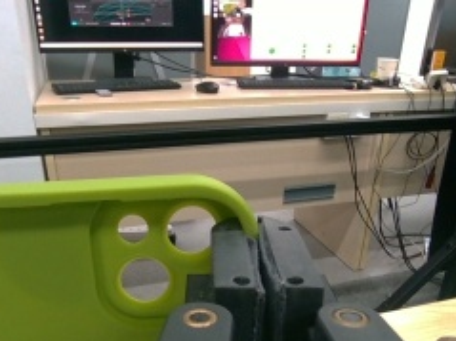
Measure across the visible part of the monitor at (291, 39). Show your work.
Actual size ≈ 62.3 cm
Edge pixels: (210, 39), (363, 39)
Size in the image = 363 - 210 = 153 px
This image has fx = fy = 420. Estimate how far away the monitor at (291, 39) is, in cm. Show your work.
Distance = focal length × actual size / size in the image = 420 × 62.3 / 153 = 171.0 cm
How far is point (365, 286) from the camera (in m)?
1.710
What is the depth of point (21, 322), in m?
0.119
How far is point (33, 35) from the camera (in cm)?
145.1
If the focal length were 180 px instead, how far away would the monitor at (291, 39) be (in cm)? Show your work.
Distance = focal length × actual size / size in the image = 180 × 62.3 / 153 = 73.3 cm
